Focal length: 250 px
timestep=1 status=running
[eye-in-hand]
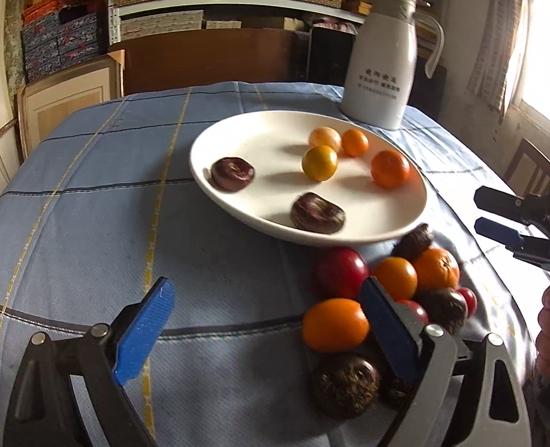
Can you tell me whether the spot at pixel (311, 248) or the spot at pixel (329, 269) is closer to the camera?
spot at pixel (329, 269)

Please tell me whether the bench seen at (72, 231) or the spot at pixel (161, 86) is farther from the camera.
spot at pixel (161, 86)

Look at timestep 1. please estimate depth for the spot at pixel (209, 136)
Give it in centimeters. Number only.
26

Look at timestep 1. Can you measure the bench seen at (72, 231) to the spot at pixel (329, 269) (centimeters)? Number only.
24

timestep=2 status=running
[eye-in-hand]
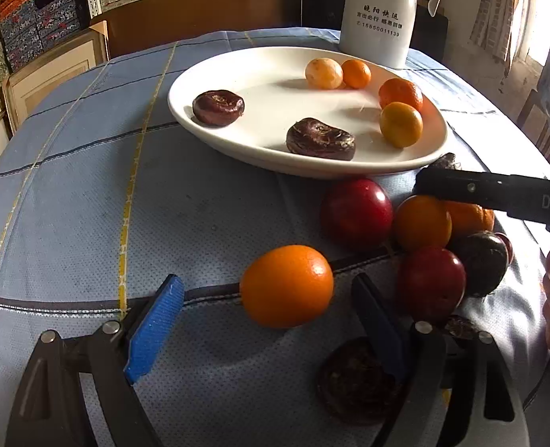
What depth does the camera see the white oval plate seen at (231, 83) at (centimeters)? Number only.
23

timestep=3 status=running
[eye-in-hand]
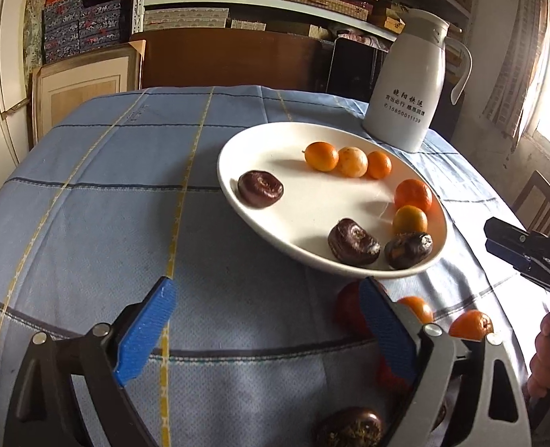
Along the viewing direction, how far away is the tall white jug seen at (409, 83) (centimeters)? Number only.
35

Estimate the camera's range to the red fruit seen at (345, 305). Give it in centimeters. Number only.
15

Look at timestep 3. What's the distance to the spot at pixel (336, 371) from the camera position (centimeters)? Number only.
14

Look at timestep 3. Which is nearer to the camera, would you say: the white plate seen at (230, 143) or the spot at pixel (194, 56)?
white plate seen at (230, 143)

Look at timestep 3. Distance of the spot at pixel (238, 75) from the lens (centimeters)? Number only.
97

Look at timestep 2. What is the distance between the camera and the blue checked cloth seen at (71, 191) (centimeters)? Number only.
15

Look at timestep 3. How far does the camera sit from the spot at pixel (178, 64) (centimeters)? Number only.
87

